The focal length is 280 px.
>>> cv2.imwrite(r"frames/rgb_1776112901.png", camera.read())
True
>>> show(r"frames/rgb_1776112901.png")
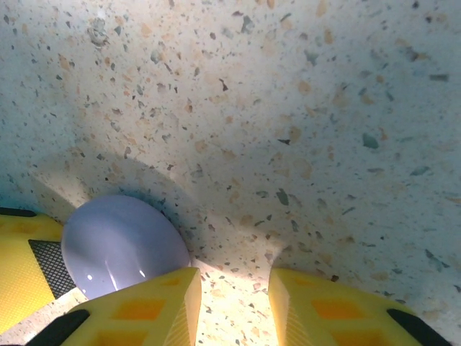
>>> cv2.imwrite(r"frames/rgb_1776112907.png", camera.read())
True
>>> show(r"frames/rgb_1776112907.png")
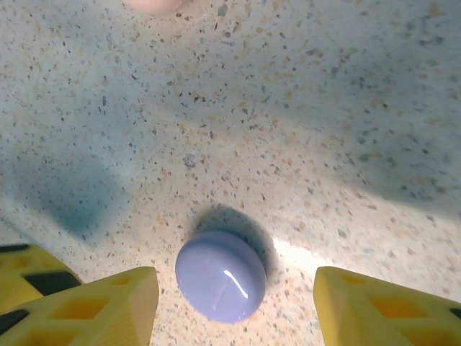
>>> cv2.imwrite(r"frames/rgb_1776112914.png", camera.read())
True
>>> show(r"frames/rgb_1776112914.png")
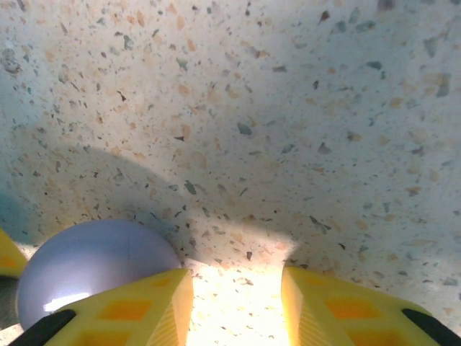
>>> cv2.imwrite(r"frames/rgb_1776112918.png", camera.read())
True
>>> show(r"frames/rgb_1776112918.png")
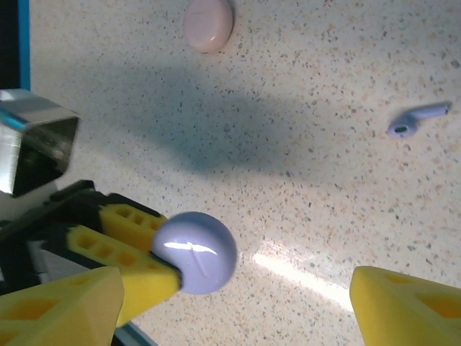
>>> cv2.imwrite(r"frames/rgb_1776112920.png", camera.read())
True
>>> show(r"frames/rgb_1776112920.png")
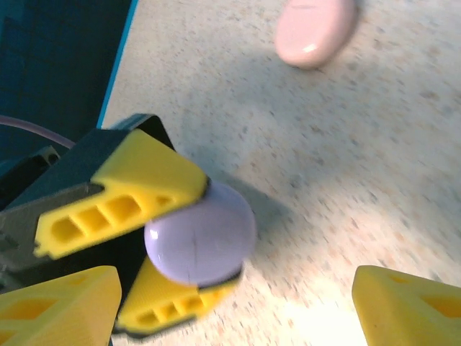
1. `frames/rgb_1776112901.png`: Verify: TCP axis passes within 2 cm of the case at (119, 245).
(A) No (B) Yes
(A)
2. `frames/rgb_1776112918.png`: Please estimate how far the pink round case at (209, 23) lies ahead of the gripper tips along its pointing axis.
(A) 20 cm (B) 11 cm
(A)
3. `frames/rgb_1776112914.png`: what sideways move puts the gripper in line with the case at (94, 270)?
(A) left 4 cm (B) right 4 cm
(A)
